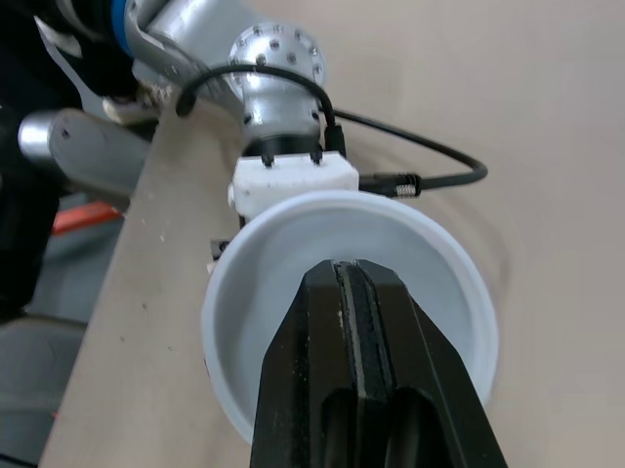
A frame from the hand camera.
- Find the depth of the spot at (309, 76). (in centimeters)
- About 21.2 centimeters.
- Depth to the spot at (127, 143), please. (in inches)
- About 17.0 inches.
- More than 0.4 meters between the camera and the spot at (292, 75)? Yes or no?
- no
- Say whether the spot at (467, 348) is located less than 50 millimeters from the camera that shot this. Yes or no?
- no
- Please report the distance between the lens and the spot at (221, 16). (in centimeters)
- Depth: 21.8 centimeters.
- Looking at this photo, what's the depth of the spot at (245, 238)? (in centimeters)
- 9.4 centimeters from the camera.
